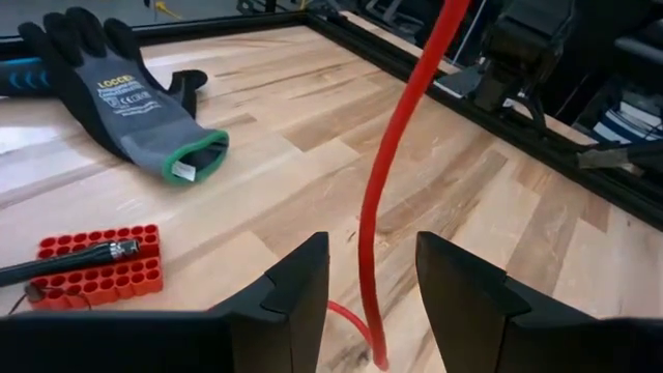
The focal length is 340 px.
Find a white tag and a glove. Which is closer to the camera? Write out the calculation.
White tag: pixel (182, 170), depth ≈ 27.5 cm
Glove: pixel (135, 119), depth ≈ 30.4 cm
Depths: 27.5 < 30.4
Answer: white tag
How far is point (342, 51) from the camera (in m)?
0.587
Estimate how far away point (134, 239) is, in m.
0.209
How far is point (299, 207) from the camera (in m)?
0.297
